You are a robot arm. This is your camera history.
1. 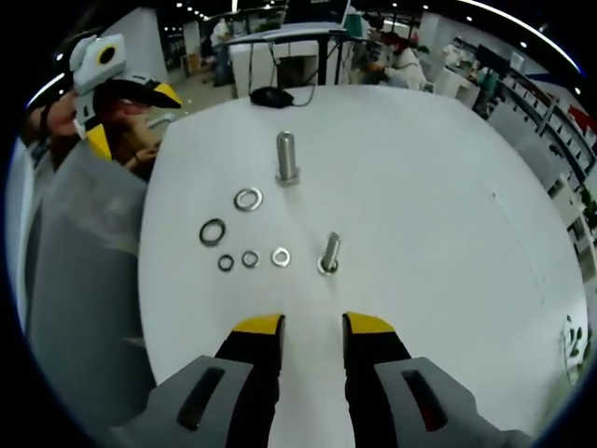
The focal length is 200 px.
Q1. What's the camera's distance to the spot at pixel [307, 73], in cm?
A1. I'd estimate 175.9 cm.

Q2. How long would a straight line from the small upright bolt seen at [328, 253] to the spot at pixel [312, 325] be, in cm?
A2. 6.7 cm

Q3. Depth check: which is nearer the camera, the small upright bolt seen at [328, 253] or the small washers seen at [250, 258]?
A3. The small upright bolt is in front.

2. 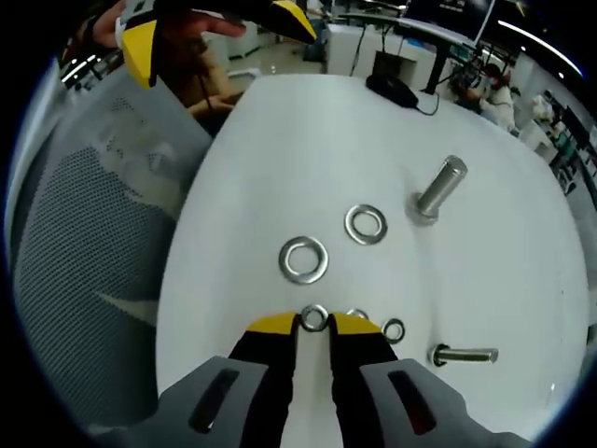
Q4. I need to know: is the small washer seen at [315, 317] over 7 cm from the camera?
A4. Yes

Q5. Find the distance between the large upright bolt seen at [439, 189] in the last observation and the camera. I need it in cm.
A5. Depth: 12.2 cm.

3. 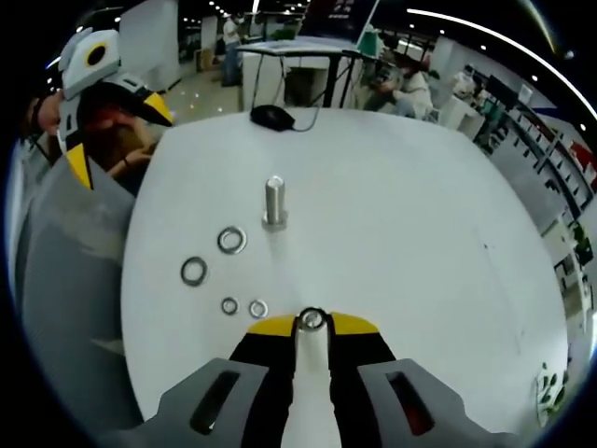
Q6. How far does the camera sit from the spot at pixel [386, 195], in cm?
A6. Looks like 29.7 cm.

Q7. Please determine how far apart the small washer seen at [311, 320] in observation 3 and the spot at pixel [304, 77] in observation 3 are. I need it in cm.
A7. Approximately 253.1 cm.

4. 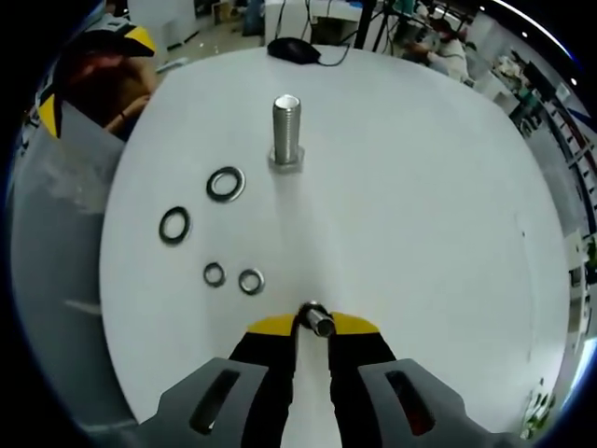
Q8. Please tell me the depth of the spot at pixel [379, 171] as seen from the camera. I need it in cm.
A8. Approximately 17.8 cm.

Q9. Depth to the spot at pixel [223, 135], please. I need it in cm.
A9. The spot at pixel [223, 135] sits about 18.1 cm away.

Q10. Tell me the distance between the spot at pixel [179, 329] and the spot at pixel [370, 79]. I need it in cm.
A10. ~40.9 cm

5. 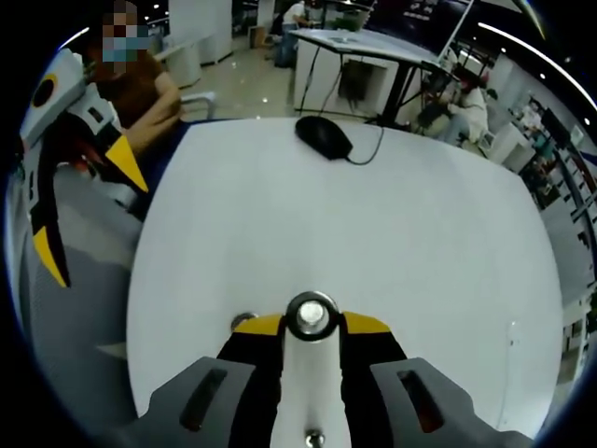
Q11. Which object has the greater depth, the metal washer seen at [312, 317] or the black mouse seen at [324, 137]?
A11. The black mouse.

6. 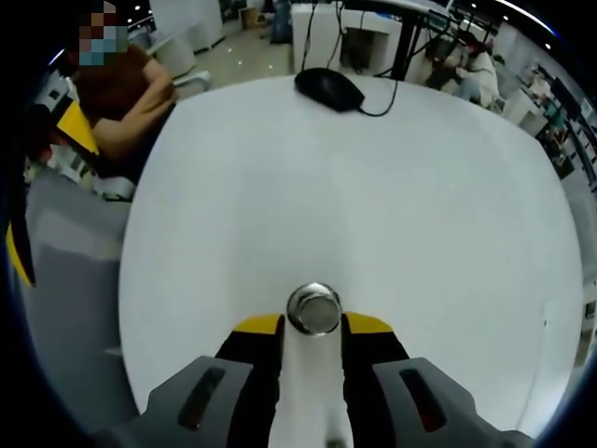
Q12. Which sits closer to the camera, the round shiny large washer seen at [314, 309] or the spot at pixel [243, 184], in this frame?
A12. Pretty sure it's the round shiny large washer seen at [314, 309].

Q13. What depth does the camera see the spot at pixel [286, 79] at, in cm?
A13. About 26.0 cm from the camera.

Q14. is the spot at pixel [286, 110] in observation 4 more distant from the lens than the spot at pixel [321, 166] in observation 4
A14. No

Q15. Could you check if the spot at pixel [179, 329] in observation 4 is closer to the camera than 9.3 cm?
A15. No

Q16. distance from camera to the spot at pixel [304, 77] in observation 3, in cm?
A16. It's roughly 185.9 cm from the lens.

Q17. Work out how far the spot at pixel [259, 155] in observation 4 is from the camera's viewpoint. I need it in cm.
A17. Close to 17.4 cm.

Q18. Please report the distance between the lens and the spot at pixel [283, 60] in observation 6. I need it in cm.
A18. About 186.5 cm.

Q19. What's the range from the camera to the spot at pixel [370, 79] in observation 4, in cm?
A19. I'd estimate 24.9 cm.

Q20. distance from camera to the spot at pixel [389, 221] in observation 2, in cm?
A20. The camera is 15.8 cm from the spot at pixel [389, 221] in observation 2.

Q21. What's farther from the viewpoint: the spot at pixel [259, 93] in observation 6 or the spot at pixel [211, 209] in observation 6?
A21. I'd go with the spot at pixel [259, 93] in observation 6.

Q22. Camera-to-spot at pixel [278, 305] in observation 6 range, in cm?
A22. Estimated at 14.0 cm.

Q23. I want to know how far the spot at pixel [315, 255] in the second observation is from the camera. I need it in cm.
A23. About 14.5 cm.

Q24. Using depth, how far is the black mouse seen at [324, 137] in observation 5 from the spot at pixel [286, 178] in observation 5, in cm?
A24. I get 9.3 cm.

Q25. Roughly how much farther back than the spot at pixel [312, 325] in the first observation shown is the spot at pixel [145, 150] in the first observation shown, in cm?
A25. It's 33.2 cm farther away.

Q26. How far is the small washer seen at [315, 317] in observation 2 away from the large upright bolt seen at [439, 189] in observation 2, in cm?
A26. 12.9 cm or so.

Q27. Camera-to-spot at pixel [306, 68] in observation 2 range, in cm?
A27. Around 237.7 cm.

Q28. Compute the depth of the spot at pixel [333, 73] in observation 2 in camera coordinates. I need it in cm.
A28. It's roughly 157.8 cm from the lens.

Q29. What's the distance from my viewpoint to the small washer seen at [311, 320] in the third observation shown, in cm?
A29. About 12.6 cm from the camera.

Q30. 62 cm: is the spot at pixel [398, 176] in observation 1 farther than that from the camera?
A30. No

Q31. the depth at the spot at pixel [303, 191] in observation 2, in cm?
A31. 17.3 cm, roughly.

